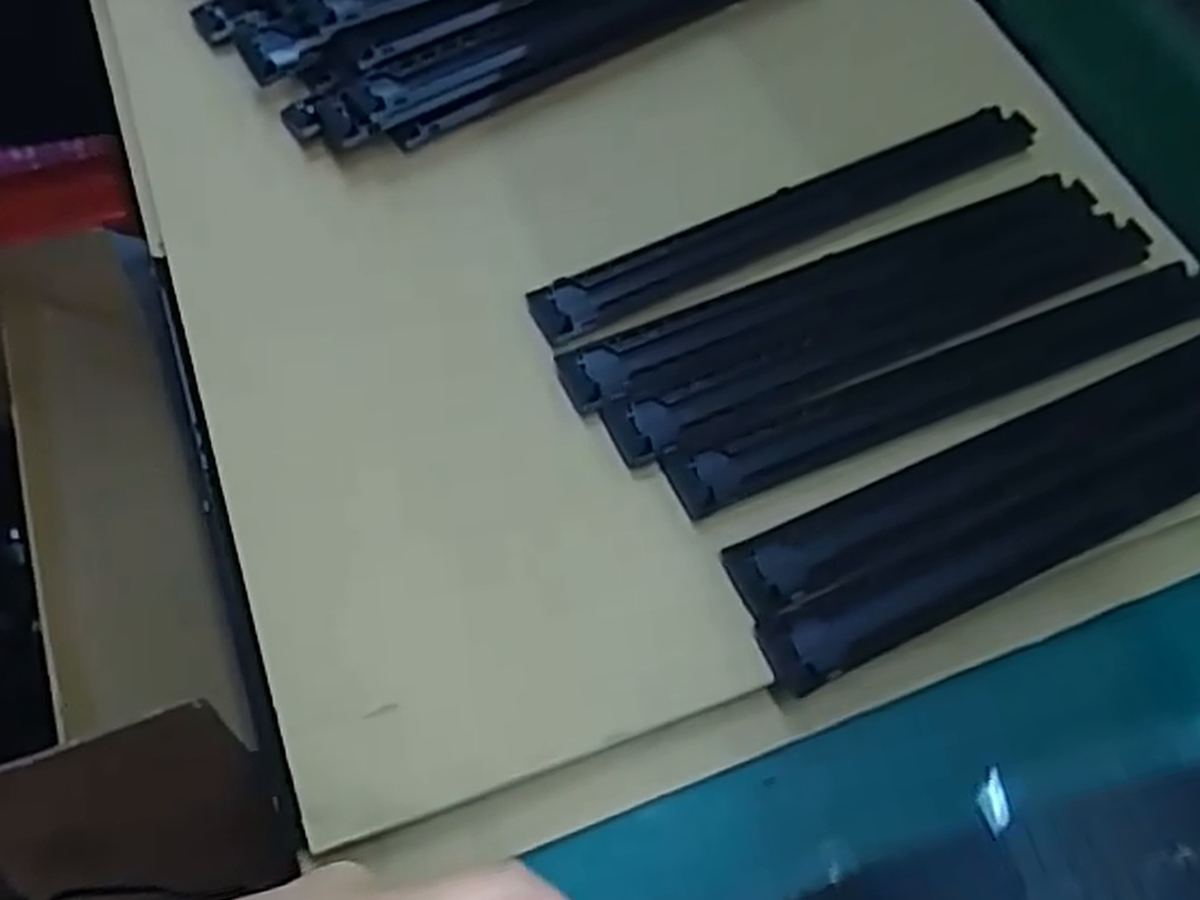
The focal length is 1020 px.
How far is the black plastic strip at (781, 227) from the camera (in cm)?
40.9
